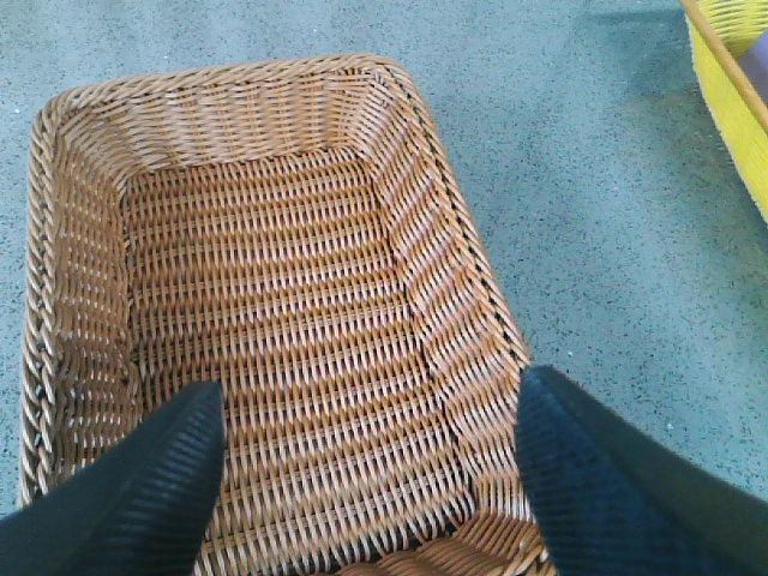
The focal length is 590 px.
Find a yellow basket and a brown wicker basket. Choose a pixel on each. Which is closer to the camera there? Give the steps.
Yellow basket: pixel (732, 30), depth ~ 51.5 cm
Brown wicker basket: pixel (252, 227), depth ~ 39.8 cm
Compare the depths: 39.8 < 51.5
Answer: brown wicker basket
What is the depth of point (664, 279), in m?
0.417
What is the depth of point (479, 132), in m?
0.481
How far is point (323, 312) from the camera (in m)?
0.371
